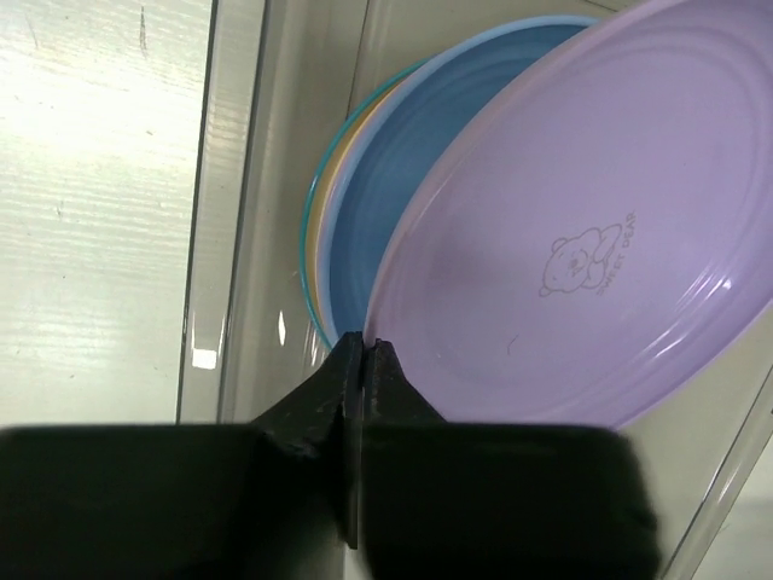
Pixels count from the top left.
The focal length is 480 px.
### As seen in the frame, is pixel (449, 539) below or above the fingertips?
below

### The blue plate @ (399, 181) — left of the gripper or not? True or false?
false

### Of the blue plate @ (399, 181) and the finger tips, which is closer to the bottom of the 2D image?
the finger tips

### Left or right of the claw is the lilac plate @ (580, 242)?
right

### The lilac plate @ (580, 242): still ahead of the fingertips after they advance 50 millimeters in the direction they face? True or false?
false

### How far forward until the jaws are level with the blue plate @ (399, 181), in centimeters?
9.7

